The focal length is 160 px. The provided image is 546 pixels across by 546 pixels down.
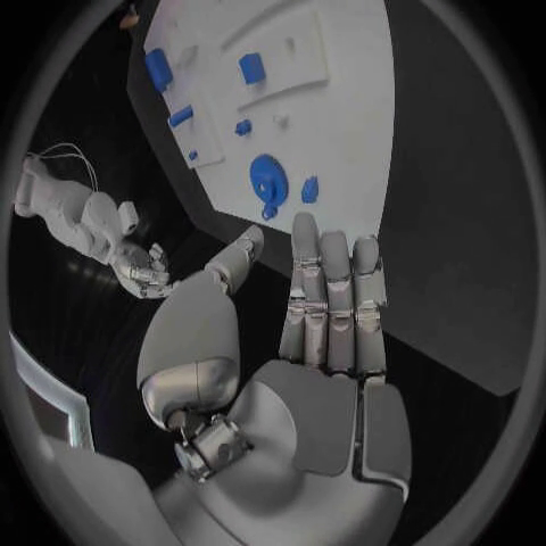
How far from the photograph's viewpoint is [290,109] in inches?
4.73

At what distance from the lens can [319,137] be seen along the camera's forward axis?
0.126 m

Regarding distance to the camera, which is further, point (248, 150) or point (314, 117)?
point (248, 150)

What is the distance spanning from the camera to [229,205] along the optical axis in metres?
0.326

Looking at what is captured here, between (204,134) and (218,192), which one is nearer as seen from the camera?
(204,134)

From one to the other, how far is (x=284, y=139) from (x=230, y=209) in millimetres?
218

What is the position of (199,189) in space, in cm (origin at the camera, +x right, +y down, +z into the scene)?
(-21.7, -19.1, 38.7)

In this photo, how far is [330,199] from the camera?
0.168 meters

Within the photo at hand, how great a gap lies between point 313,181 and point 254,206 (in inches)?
5.60

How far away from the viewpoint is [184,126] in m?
0.203

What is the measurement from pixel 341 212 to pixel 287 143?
8.9cm

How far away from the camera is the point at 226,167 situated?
0.240 m

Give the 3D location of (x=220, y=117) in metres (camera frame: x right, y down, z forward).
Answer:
(-0.079, -0.176, 0.170)

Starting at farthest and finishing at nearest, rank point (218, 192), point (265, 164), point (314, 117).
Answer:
point (218, 192) → point (265, 164) → point (314, 117)

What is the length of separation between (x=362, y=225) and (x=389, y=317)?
0.163m

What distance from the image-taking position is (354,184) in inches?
5.45

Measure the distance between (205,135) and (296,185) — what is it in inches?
6.52

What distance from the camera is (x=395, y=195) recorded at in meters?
0.121

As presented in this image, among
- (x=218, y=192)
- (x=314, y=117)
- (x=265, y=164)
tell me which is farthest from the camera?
(x=218, y=192)

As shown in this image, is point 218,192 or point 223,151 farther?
point 218,192

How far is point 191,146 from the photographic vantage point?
0.765ft

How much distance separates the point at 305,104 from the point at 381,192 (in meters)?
0.100

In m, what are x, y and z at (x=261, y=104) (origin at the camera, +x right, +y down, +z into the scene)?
(-0.016, -0.147, 0.130)
